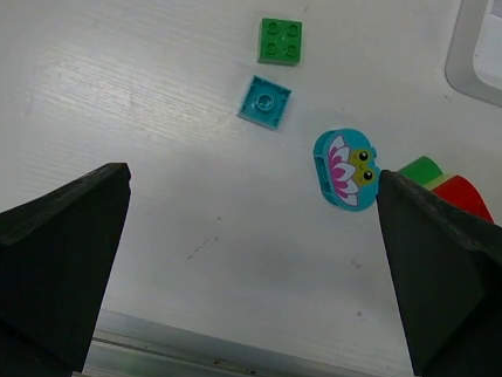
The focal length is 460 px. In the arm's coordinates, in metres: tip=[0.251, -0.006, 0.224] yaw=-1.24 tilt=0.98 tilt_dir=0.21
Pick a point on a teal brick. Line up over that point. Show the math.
Teal brick: at (265, 101)
Where the gripper would land: (214, 171)
Error right in the picture ≈ 0.037 m
Error up in the picture ≈ 0.054 m
Picture right, in the arm's axes = (cos(yaw), sin(yaw)) = (cos(-1.24), sin(-1.24)) = (0.325, -0.946)
Picture up, in the arm's axes = (-sin(yaw), cos(yaw)) = (0.946, 0.325)
Move = error right · picture right + error up · picture up = 0.037 · (0.325, -0.946) + 0.054 · (0.946, 0.325) = (0.063, -0.017) m
Goal = tip + move = (0.251, -0.006) + (0.063, -0.017) = (0.314, -0.023) m
Length of the move = √(0.063² + (-0.017)²) = 0.065 m
Lined up before the move (within 0.02 m)? 0.065 ≥ 0.02, so no
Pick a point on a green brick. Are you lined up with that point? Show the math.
Green brick: at (282, 41)
Where the gripper would land: (214, 171)
Error right in the picture ≈ 0.049 m
Error up in the picture ≈ 0.100 m
Picture right, in the arm's axes = (cos(yaw), sin(yaw)) = (cos(-1.24), sin(-1.24)) = (0.325, -0.946)
Picture up, in the arm's axes = (-sin(yaw), cos(yaw)) = (0.946, 0.325)
Move = error right · picture right + error up · picture up = 0.049 · (0.325, -0.946) + 0.100 · (0.946, 0.325) = (0.111, -0.014) m
Goal = tip + move = (0.251, -0.006) + (0.111, -0.014) = (0.362, -0.020) m
Length of the move = √(0.111² + (-0.014)²) = 0.112 m
Lined up (within 0.02 m)? 0.112 ≥ 0.02, so no
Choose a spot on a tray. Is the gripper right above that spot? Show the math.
Tray: at (475, 63)
Where the gripper would land: (214, 171)
Error right in the picture ≈ 0.197 m
Error up in the picture ≈ 0.085 m
Picture right, in the arm's axes = (cos(yaw), sin(yaw)) = (cos(-1.24), sin(-1.24)) = (0.325, -0.946)
Picture up, in the arm's axes = (-sin(yaw), cos(yaw)) = (0.946, 0.325)
Move = error right · picture right + error up · picture up = 0.197 · (0.325, -0.946) + 0.085 · (0.946, 0.325) = (0.144, -0.159) m
Goal = tip + move = (0.251, -0.006) + (0.144, -0.159) = (0.395, -0.165) m
Length of the move = √(0.144² + (-0.159)²) = 0.215 m
Lined up (within 0.02 m)? 0.215 ≥ 0.02, so no
